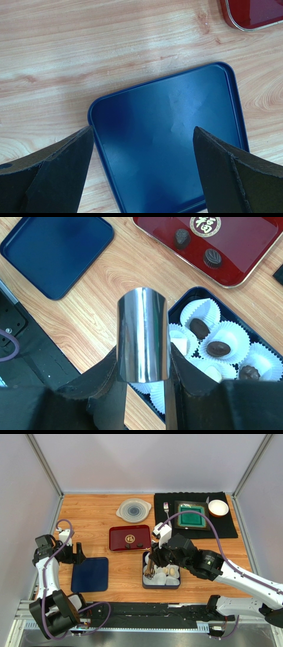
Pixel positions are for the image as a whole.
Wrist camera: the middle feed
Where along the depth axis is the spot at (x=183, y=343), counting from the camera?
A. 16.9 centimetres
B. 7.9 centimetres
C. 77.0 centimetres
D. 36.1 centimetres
D. 36.1 centimetres

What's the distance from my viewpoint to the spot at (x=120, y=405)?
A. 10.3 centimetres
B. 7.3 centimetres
A. 10.3 centimetres

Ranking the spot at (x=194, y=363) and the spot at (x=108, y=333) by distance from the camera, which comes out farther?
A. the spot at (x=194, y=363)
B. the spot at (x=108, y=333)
B. the spot at (x=108, y=333)

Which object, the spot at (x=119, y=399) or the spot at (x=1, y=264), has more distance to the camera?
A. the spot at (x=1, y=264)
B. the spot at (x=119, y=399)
A. the spot at (x=1, y=264)

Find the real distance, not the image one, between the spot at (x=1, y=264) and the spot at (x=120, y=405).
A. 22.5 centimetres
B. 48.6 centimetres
B. 48.6 centimetres

